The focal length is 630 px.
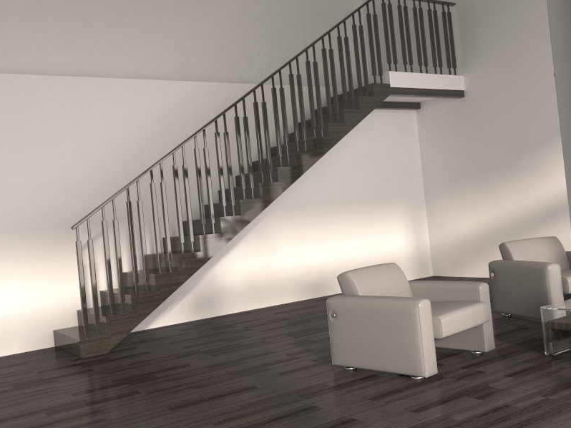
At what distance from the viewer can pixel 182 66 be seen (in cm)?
907

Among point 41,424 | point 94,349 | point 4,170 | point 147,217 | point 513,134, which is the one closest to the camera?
point 41,424

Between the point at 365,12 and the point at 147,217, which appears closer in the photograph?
the point at 147,217

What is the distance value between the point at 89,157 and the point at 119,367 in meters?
2.74

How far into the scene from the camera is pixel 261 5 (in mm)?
9903

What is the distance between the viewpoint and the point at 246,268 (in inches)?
328

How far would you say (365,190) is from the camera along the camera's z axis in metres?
9.57

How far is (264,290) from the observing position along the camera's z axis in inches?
333

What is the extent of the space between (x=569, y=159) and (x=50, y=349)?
651 cm

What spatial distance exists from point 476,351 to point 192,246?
10.6 feet

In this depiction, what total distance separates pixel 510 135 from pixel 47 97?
6.07 metres

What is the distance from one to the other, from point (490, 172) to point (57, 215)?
5929 millimetres

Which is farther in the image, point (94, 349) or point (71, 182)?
point (71, 182)

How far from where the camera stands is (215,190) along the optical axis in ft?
26.7

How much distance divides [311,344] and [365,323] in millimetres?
1344

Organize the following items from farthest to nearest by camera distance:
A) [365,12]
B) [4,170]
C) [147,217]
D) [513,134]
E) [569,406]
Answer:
[365,12] > [513,134] > [147,217] > [4,170] > [569,406]

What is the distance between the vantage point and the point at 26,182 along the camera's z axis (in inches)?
269

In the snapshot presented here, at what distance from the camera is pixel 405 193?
1002cm

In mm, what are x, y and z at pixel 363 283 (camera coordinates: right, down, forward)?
(586, 527, 4815)

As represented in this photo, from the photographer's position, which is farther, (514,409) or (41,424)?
(41,424)

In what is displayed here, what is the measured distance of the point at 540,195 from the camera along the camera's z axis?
855 centimetres

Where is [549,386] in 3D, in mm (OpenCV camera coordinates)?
(1585, 1039, 3870)

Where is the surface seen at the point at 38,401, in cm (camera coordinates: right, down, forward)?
(-180, 137, 460)
